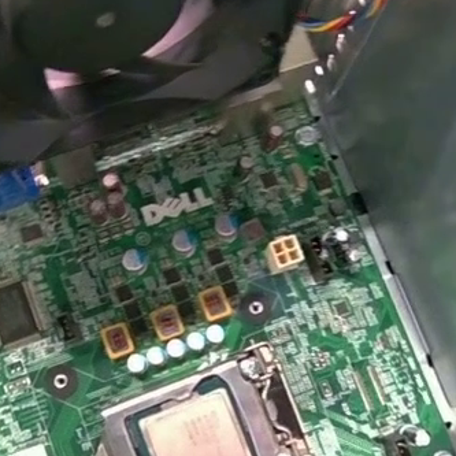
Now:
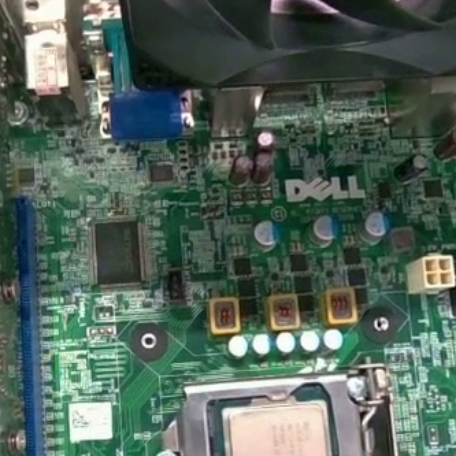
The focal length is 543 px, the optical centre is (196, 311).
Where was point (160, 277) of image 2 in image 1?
[54, 323]
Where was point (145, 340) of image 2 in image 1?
[58, 381]
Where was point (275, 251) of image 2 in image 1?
[149, 271]
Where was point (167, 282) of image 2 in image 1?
[61, 326]
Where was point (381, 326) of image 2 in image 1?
[256, 309]
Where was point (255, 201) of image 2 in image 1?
[120, 234]
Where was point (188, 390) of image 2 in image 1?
[105, 414]
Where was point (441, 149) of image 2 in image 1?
[265, 145]
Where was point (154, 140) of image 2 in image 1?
[16, 206]
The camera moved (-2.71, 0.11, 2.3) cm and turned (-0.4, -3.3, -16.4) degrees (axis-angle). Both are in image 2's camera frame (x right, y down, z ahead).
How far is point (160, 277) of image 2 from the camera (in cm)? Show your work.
In image 1: (54, 323)
Lens distortion: small
With the camera's turn undone = (54, 323) rotated by (0.4, 3.3, 16.4) degrees = (89, 283)
Disparity in x = 89 - 160 = -71 px
Pixels from centre = 89 - 196 = -107 px
Depth = (focal length · move right - pixels from centre · move ahead) / disparity = (543 · (-2.71) - (-107) · 2.3) / (-71) = (-1471.53 - (-246.1)) / (-71) = -1225.43 / (-71) = 17.3 cm
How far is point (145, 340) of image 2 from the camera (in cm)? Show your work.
In image 1: (58, 381)
Lens distortion: small
With the camera's turn undone = (58, 381) rotated by (0.4, 3.3, 16.4) degrees = (77, 339)
Disparity in x = 77 - 145 = -68 px
Pixels from centre = 77 - 196 = -119 px
Depth = (focal length · move right - pixels from centre · move ahead) / disparity = (543 · (-2.71) - (-119) · 2.3) / (-68) = (-1471.53 - (-273.7)) / (-68) = -1197.83 / (-68) = 17.6 cm
